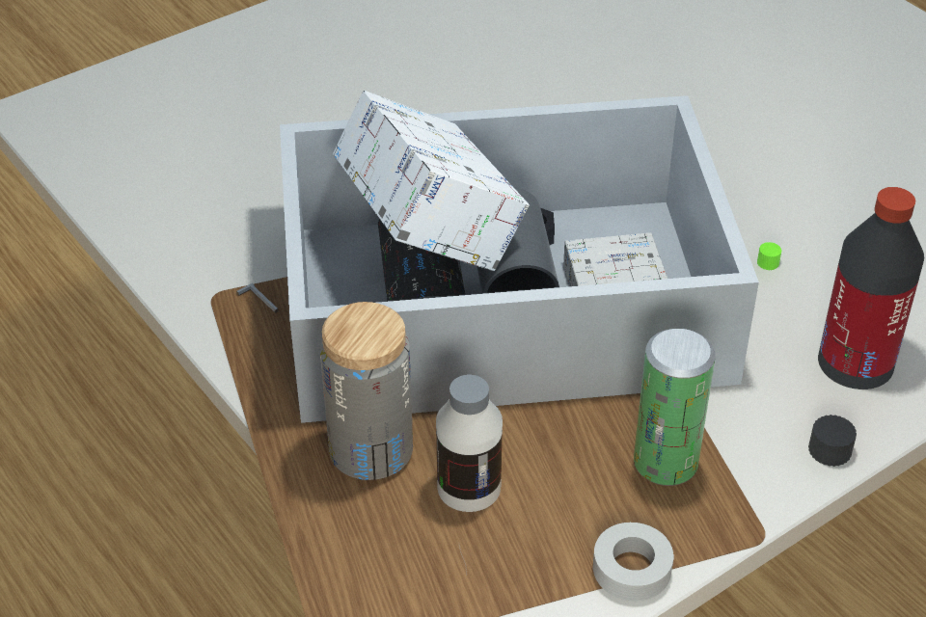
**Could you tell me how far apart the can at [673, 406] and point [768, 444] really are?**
Approximately 0.14 meters

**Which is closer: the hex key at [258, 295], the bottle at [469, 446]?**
The bottle

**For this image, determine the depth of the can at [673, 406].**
Approximately 1.18 meters

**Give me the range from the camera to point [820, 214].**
Approximately 1.50 meters

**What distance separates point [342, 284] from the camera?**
Approximately 1.42 meters

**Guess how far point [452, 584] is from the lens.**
Approximately 1.18 meters

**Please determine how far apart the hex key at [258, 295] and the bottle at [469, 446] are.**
Approximately 0.32 meters

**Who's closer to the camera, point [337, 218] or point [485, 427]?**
Point [485, 427]

